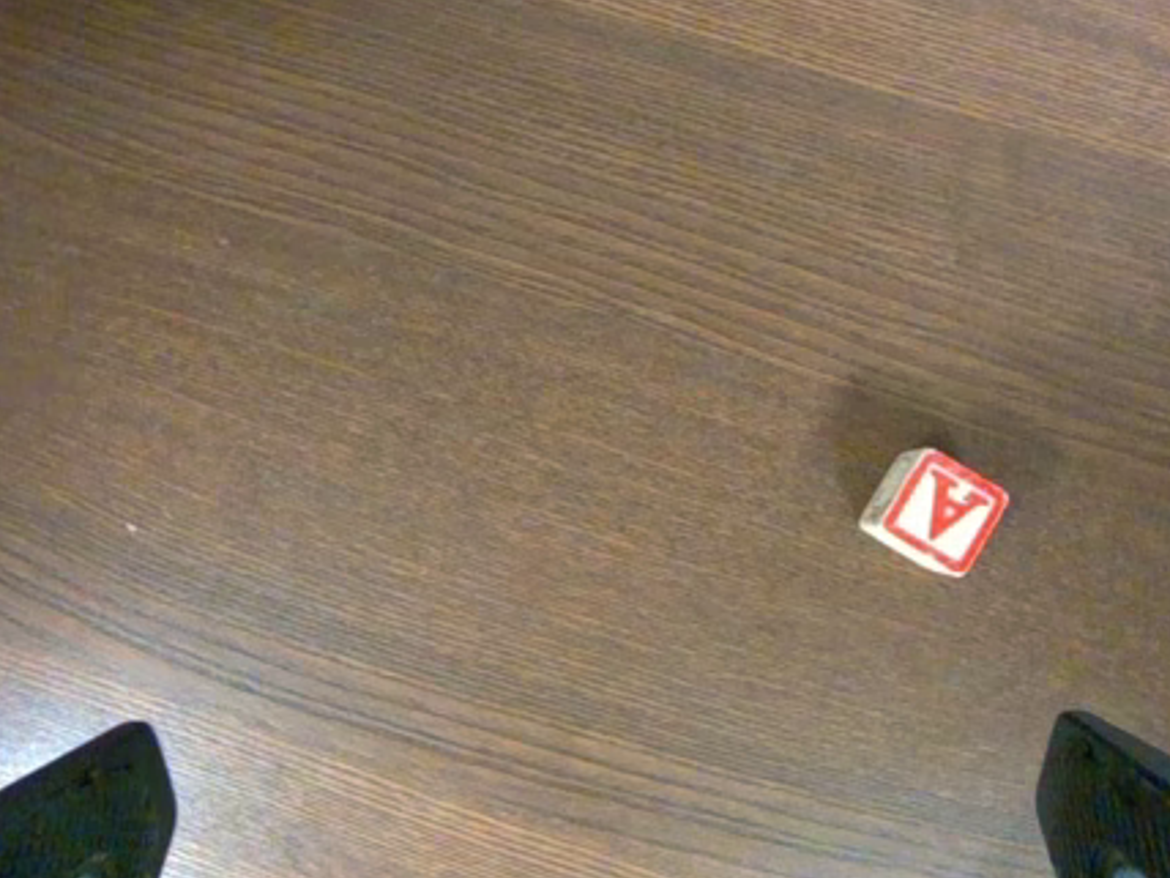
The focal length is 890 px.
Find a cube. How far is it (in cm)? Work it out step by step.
Location: (933, 510)
Edges: (884, 481), (986, 541)
Span in the image = √((986 − 884)² + (541 − 481)²) = 118 px
True span ≈ 3.5 cm
Depth = focal length × true span / span in the image = 890 × 3.5 / 118 = 26.4 cm
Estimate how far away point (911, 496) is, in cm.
27.1
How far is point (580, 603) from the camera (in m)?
0.305
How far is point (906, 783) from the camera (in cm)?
29.5
